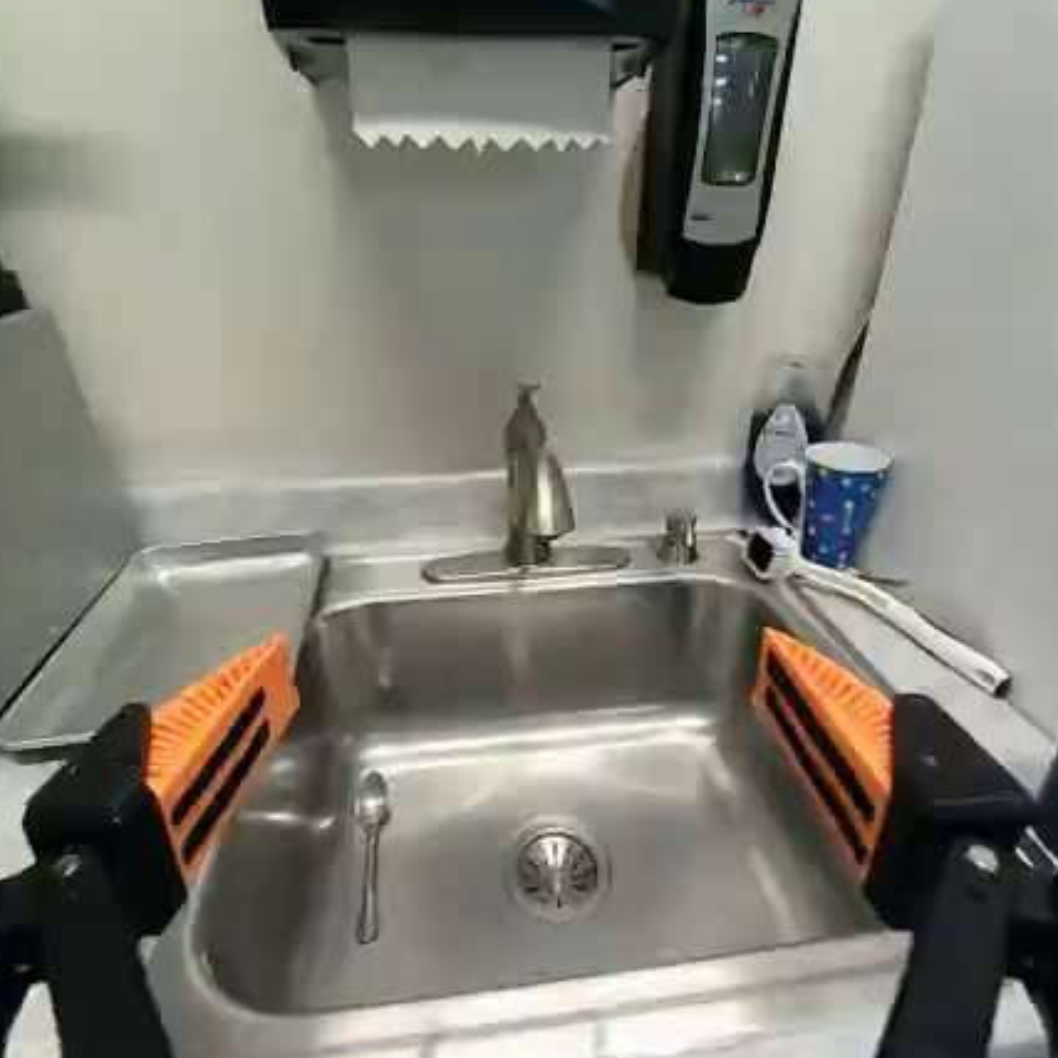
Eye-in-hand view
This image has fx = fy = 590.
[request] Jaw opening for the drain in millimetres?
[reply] 102mm
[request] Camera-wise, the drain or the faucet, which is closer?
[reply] the faucet
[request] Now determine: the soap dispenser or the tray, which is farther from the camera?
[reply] the tray
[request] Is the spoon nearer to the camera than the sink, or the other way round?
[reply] the spoon
